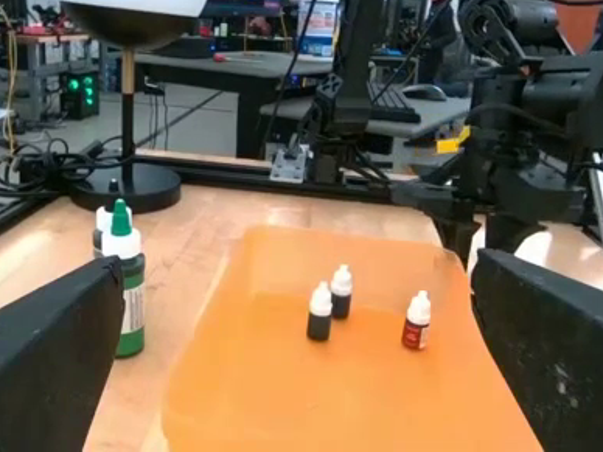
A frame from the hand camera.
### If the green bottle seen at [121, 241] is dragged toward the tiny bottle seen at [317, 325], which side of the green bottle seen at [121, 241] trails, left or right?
left

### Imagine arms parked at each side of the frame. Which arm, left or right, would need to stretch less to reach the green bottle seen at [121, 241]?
left

